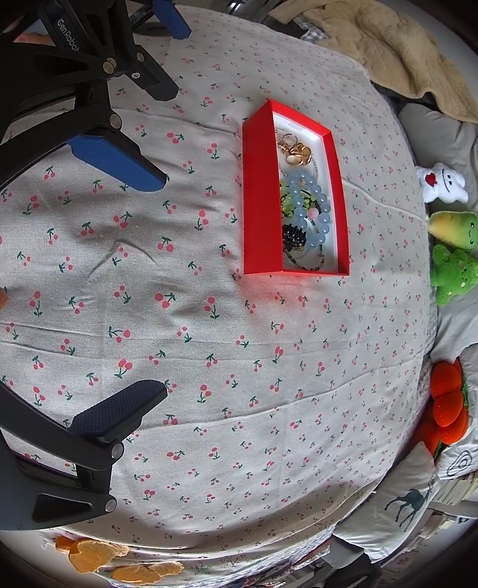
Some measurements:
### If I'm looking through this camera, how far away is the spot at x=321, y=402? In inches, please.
10.0in.

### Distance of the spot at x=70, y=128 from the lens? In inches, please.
1.4in.

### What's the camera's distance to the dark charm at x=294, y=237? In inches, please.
7.2in.

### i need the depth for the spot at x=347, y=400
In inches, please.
11.2in.

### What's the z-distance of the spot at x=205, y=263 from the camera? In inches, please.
7.8in.

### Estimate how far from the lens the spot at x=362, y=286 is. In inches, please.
11.2in.

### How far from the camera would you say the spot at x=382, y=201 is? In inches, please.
13.0in.

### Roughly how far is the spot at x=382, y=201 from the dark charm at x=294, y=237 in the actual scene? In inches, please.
11.8in.

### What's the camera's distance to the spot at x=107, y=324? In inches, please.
5.9in.

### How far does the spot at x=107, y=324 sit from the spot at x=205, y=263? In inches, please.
3.9in.

